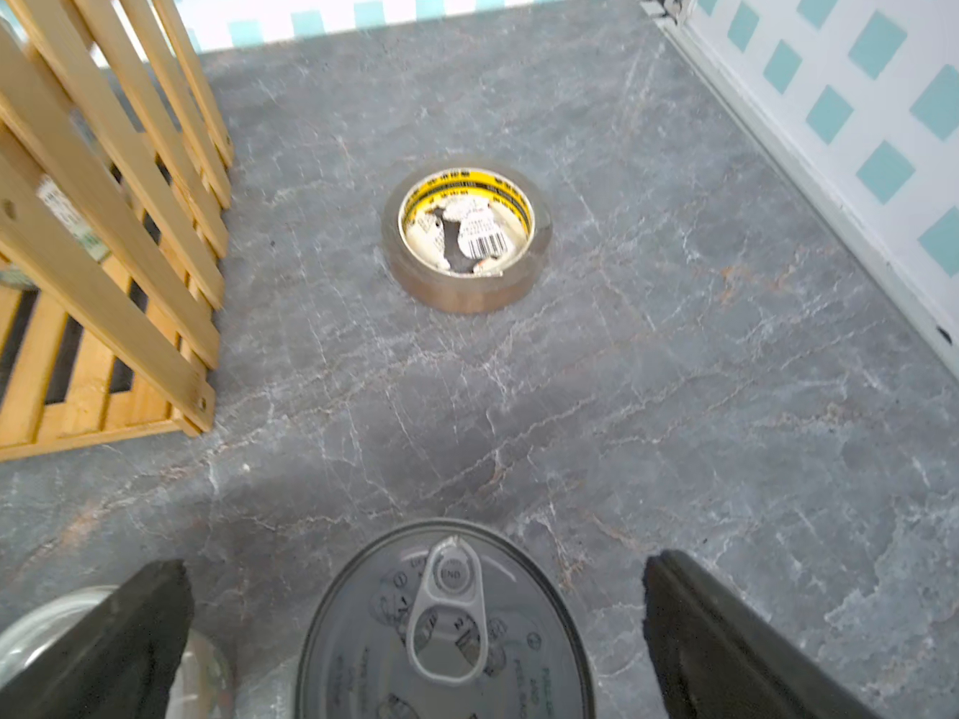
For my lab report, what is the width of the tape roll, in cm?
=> 9.7 centimeters
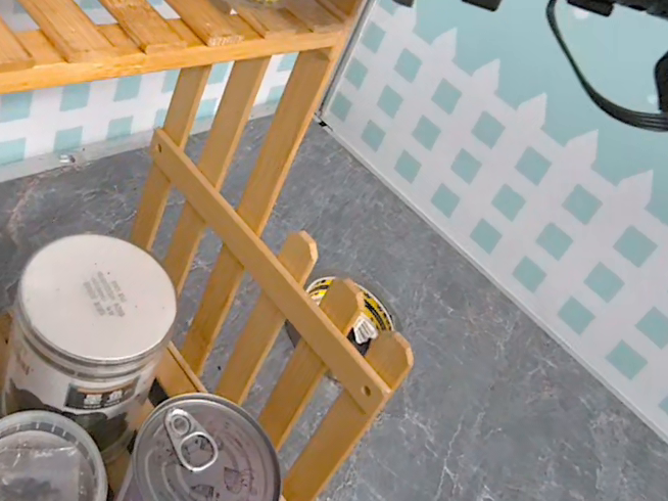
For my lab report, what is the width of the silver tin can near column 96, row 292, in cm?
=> 7.7 centimeters
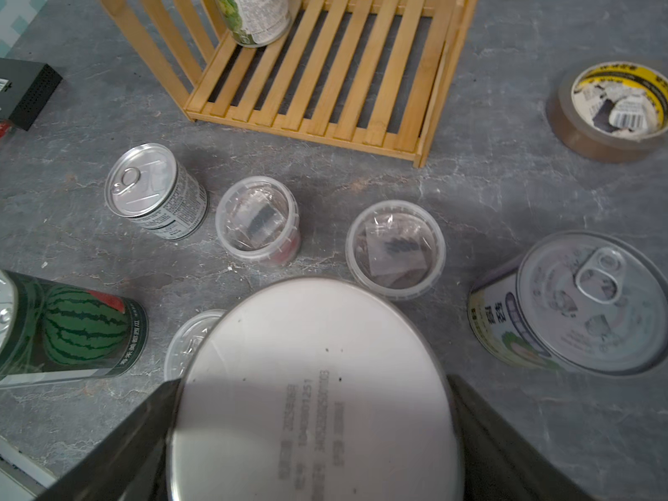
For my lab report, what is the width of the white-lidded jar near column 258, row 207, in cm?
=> 7.0 centimeters
